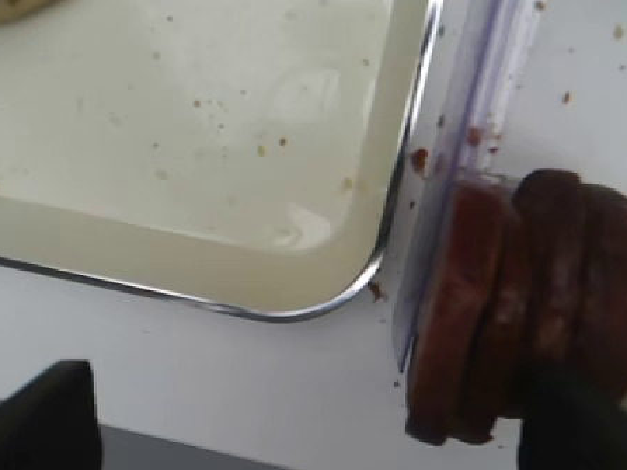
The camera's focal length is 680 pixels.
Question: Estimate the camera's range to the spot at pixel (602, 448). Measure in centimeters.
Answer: 9.1 cm

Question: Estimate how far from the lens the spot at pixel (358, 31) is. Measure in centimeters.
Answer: 17.9 cm

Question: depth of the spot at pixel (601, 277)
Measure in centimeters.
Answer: 13.4 cm

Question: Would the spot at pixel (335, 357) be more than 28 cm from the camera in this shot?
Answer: nope

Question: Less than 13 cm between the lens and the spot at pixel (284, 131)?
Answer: nope

